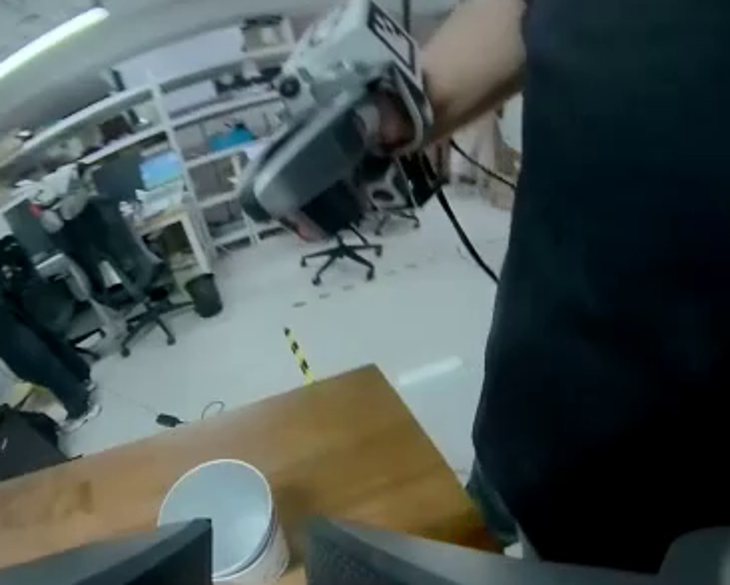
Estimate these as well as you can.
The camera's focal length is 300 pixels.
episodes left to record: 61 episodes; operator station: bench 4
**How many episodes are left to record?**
There are 61 episodes left to record.

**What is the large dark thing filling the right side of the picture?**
It is the body of a person wearing a dark top.

**which one closer to camera, the white cup at [224, 516] or the spot at pixel [433, 242]?**
the white cup at [224, 516]

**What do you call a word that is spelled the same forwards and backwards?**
It is called a palindrome.

**Estimate the distance from the camera to the spot at pixel [362, 126].**
roughly 0.2m

**Estimate the distance from the camera to the spot at pixel [48, 432].**
roughly 0.9m

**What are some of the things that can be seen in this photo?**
There is a wooden table, a white cup, office chairs, shelves, a waste bin, people in dark clothes and a handheld device.

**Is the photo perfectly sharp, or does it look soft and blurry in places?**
It looks soft and blurry in places, especially around the device held up near the top.

